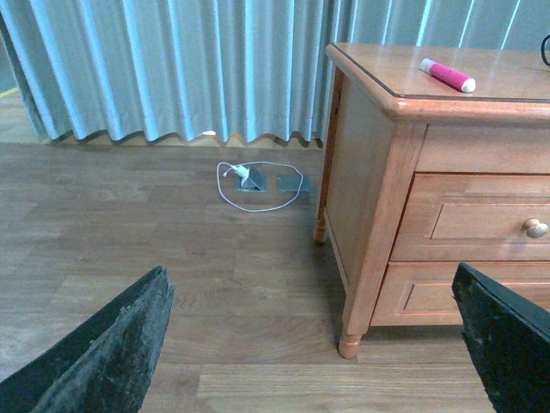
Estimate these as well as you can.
Prompt: Find the distance between the marker @ x=447, y=76 and the camera. Report lengths in cm. Roughly is fine. Number only.
Response: 42

Prompt: At what distance from the camera does the spot at x=126, y=397 appear? Report lengths in cm. Roughly is fine. Number only.
Response: 8

Prompt: How far does the camera sit from the spot at x=259, y=335? Report lengths in cm. Roughly is fine. Number only.
Response: 72

Prompt: From the camera's viewpoint, is the spot at x=352, y=254 closer in than the spot at x=373, y=208? True or false?
Response: False

Prompt: What's the depth to the spot at x=184, y=181? Report lengths in cm. Roughly is fine. Number only.
Response: 128

Prompt: From the camera, how far is the spot at x=271, y=116? Report lengths in cm. Roughly is fine. Number only.
Response: 154

Prompt: what depth is the spot at x=197, y=252 at
Report lengths in cm. Roughly is fine. Number only.
Response: 95

